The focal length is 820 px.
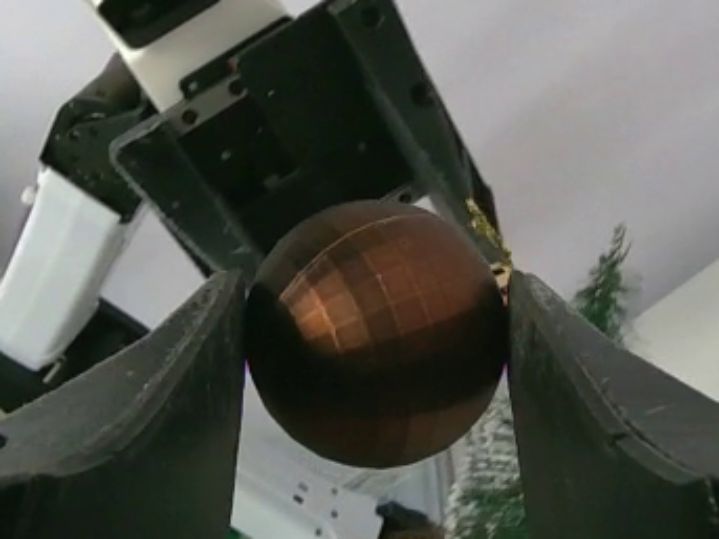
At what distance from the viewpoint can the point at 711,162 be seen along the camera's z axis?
823 millimetres

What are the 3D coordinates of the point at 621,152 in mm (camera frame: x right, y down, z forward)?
(267, -120, 821)

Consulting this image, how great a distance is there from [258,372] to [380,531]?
0.516 meters

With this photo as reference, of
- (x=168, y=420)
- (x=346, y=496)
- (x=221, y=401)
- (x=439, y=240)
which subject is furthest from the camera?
(x=346, y=496)

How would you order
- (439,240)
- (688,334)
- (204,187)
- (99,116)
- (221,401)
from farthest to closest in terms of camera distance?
(688,334), (99,116), (204,187), (439,240), (221,401)

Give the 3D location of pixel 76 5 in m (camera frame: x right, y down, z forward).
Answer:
(-0.270, -0.252, 0.770)

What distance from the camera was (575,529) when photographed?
9.0 centimetres

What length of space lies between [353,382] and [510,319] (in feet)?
0.089

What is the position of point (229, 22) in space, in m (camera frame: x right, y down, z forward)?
(-0.048, -0.091, 0.296)

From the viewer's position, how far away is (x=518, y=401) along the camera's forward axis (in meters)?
0.127

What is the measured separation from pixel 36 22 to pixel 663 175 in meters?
0.643

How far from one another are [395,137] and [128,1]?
0.337ft

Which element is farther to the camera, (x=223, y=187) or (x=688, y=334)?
(x=688, y=334)

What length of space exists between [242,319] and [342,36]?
17.8 cm

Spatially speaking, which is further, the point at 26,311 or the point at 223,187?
the point at 26,311

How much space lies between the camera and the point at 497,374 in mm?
144

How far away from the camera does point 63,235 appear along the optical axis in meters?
0.473

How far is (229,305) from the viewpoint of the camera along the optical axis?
12.5 centimetres

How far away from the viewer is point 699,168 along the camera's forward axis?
0.826 m

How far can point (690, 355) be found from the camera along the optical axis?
75.9 centimetres

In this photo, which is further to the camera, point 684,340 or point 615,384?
point 684,340

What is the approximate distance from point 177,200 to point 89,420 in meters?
0.214

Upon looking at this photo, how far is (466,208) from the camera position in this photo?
11.19 inches
